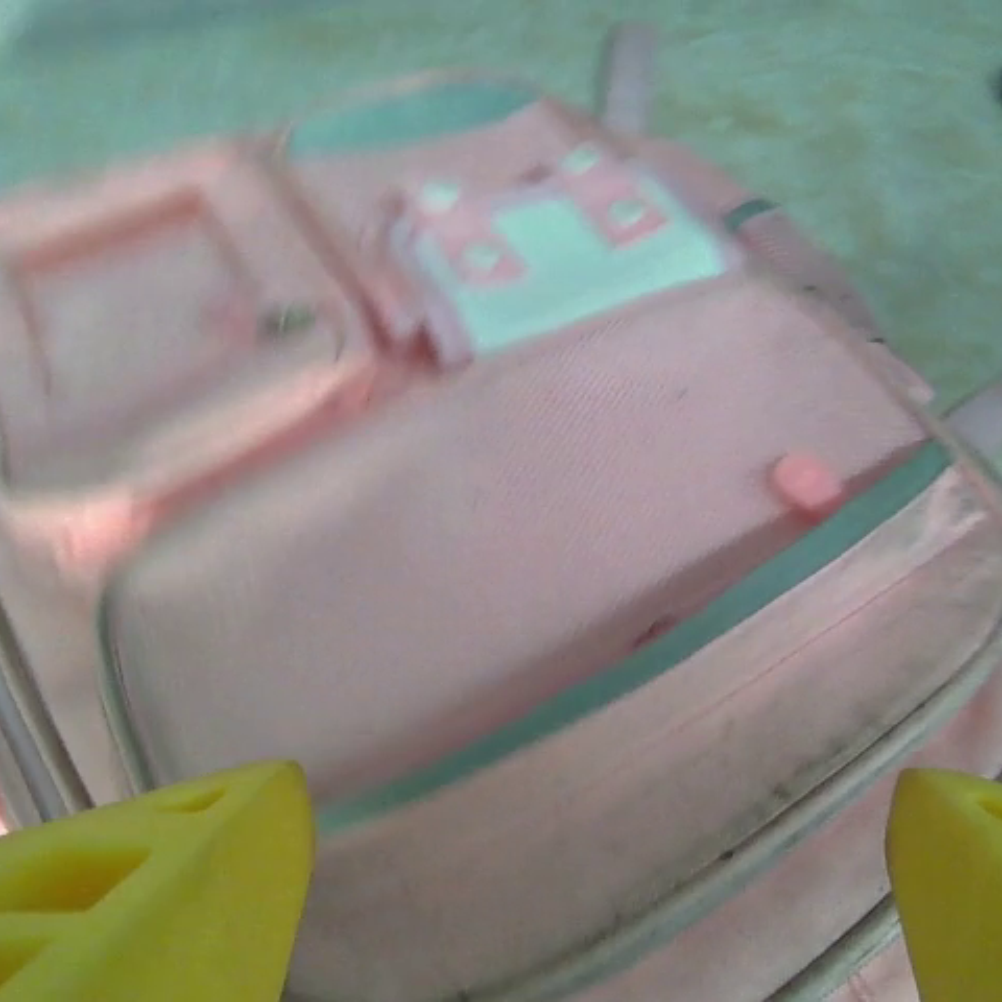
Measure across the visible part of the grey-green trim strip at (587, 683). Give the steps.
Physical span ≈ 17.4 cm
Edges: (354, 824), (948, 466)
Span in pixels = √((948 − 354)² + (824 − 466)²) = 694 px
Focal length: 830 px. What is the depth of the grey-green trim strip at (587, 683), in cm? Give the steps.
Distance = focal length × physical span ÷ span in pixels = 830 × 17.4 ÷ 694 = 20.8 cm
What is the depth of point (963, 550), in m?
0.213
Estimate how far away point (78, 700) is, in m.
0.196
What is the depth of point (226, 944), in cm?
7.5
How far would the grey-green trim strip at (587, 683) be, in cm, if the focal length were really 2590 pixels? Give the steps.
Distance = focal length × physical span ÷ span in pixels = 2590 × 17.4 ÷ 694 = 64.9 cm
